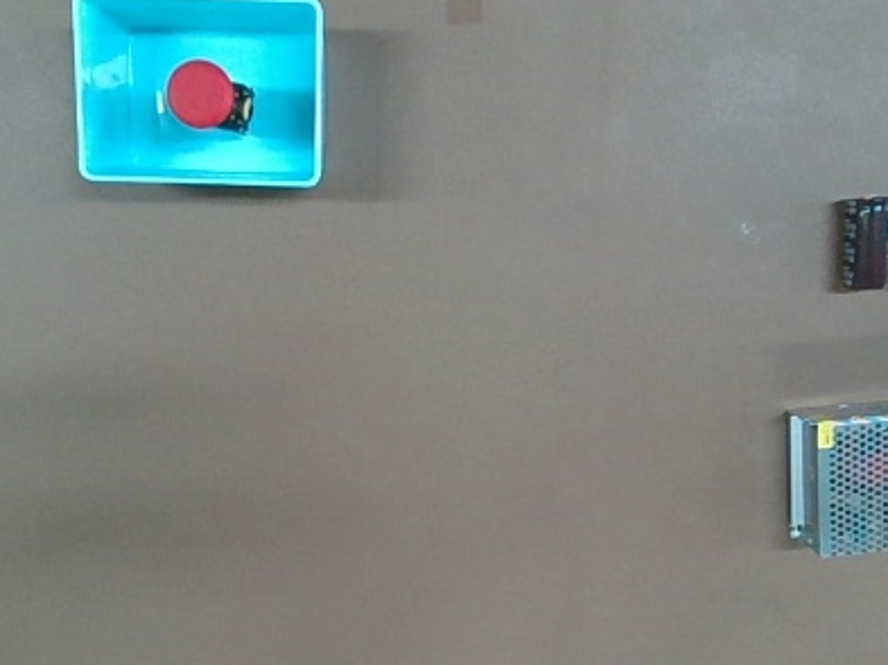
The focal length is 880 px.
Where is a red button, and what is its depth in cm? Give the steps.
Position in the image: (199, 87)
Opposite edges: (176, 70), (225, 119)
Size in the image = √((225 - 176)² + (119 - 70)²) = 69 px
Actual size ≈ 4.0 cm
Depth = focal length × actual size / size in the image = 880 × 4.0 / 69 = 51.0 cm
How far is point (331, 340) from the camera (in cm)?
61.5
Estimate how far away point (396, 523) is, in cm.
64.3
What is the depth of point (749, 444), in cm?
63.5
